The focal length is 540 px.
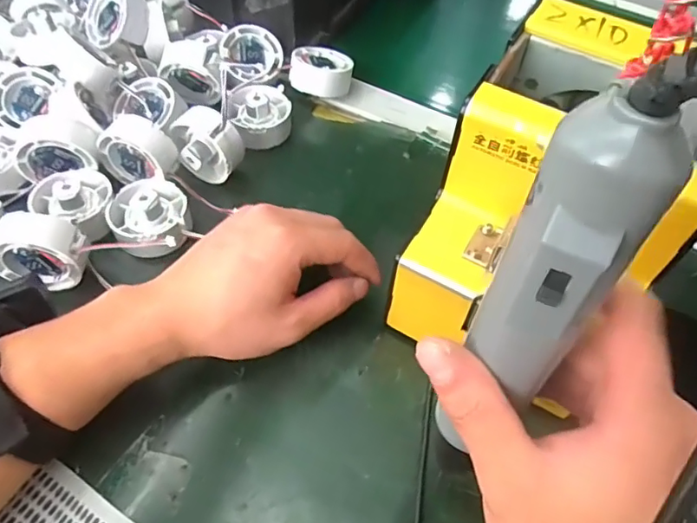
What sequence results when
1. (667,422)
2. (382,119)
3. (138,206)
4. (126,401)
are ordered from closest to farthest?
(667,422)
(126,401)
(138,206)
(382,119)

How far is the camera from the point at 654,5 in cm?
61.8

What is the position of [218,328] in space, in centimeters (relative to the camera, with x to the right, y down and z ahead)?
(-6.7, 3.5, 28.1)

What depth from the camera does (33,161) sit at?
39.2 centimetres

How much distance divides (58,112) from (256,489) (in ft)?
0.990

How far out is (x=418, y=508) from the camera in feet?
0.953

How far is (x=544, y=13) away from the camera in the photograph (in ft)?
1.038

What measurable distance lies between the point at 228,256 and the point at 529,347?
0.570ft

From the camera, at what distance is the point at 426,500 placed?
0.295m

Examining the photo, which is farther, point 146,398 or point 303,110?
point 303,110

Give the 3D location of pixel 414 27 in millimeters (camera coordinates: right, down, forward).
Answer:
(87, -307, 709)

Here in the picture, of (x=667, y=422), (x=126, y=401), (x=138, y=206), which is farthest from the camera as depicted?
(x=138, y=206)

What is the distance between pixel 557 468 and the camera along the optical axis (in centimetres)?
18.4

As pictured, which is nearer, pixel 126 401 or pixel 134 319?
pixel 134 319

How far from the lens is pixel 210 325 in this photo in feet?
0.918

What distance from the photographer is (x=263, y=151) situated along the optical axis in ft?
1.512

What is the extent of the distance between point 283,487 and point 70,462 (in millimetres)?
116

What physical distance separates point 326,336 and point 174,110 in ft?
0.721

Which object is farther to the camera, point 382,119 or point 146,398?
point 382,119

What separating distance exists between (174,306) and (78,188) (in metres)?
0.160

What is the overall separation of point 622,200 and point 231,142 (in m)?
0.320

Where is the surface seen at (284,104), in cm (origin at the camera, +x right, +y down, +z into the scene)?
(-5.5, -13.5, 46.5)

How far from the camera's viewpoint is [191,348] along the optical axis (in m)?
0.286
